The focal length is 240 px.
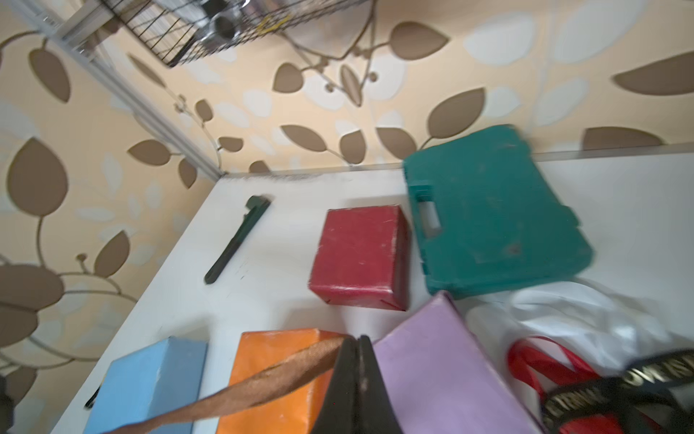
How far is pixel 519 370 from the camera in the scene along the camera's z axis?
274mm

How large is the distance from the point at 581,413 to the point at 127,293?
3.049ft

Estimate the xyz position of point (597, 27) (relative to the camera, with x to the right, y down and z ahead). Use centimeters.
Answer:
(28.9, -20.4, 28.6)

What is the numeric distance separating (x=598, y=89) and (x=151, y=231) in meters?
1.00

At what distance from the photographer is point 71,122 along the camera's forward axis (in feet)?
1.79

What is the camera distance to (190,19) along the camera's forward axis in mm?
275

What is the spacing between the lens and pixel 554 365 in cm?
26.3

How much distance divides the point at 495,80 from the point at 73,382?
3.509 ft

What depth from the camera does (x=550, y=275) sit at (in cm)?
28.1

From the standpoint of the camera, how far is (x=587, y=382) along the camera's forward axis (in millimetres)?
241

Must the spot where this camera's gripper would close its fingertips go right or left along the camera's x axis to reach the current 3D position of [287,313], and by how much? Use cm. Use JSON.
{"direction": "left", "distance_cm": 11.7}

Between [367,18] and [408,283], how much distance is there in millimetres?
373

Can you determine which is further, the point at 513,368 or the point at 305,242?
the point at 305,242

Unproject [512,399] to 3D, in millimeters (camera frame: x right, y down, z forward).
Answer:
(139, 153, 212)

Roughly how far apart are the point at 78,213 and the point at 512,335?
88.9 cm

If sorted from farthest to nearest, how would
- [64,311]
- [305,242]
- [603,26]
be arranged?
1. [64,311]
2. [305,242]
3. [603,26]

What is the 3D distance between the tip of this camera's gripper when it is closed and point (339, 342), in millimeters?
36

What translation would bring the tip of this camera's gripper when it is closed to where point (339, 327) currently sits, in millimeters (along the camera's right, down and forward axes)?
(-22, 119, 291)

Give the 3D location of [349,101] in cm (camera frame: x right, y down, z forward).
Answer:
(-0.6, -20.2, 47.3)

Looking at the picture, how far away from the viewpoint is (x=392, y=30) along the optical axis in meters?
0.35

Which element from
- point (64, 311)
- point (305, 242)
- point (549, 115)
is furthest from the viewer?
point (64, 311)

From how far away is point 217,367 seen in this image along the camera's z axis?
0.43 meters

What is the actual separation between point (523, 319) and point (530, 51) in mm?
325

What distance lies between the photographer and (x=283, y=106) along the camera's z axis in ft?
1.76

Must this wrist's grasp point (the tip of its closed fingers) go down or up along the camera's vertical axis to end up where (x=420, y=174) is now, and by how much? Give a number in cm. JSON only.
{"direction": "up", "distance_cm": 11.1}

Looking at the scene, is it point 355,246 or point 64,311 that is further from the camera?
point 64,311
